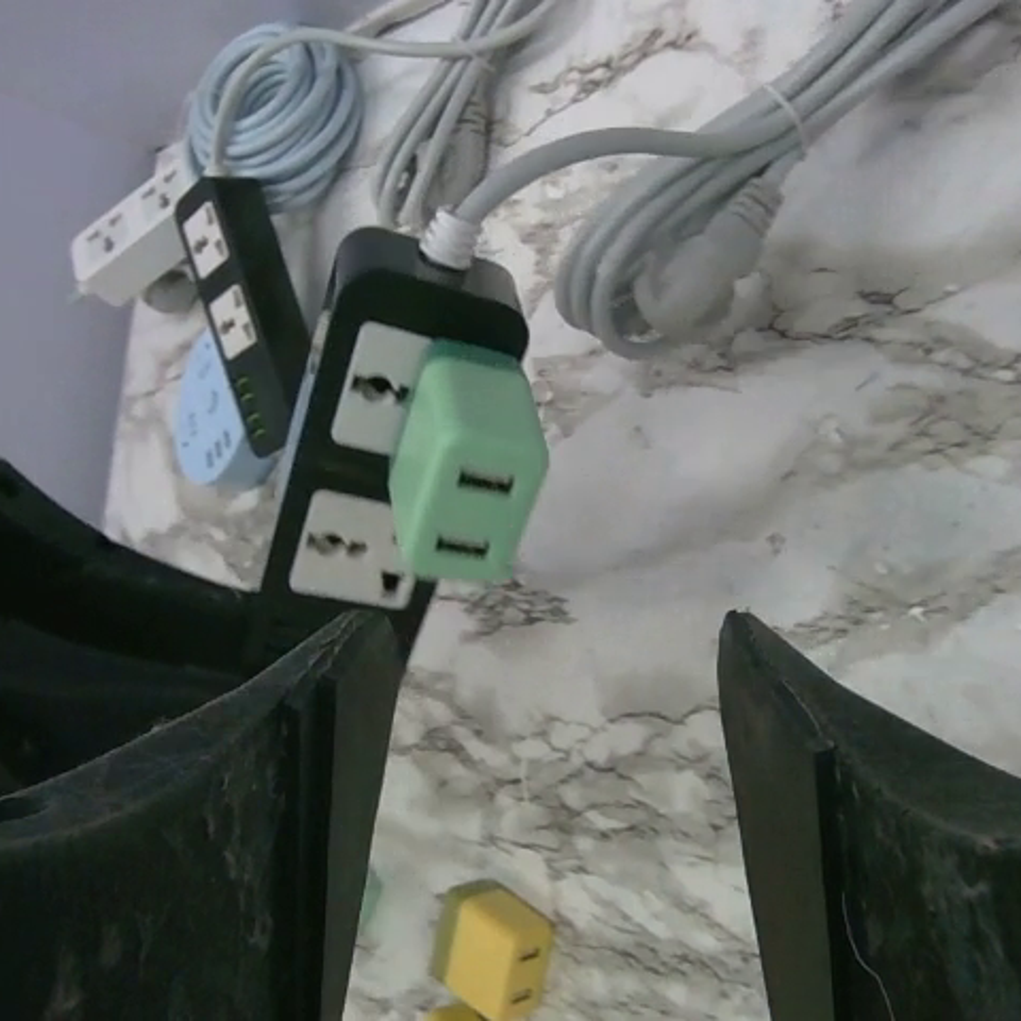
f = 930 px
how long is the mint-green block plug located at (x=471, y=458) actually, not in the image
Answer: 5.5 cm
